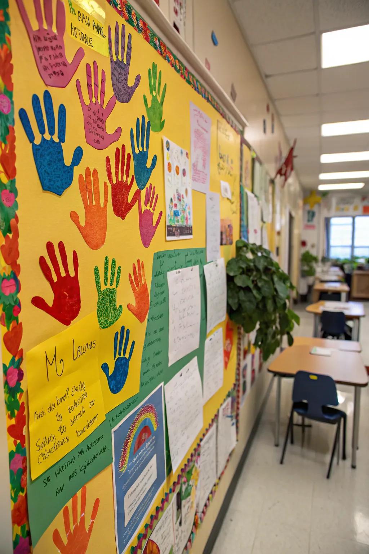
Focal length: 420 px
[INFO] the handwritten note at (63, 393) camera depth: 68.7 cm.
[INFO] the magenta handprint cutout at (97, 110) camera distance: 74.3 cm.
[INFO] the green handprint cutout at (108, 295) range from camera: 79.5 cm.
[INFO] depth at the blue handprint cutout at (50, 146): 64.4 cm.
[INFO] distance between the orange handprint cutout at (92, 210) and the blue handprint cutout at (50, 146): 13.3 cm.
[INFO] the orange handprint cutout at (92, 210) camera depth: 74.1 cm.
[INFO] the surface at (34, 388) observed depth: 63.1 cm.
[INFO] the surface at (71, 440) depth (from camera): 70.9 cm.
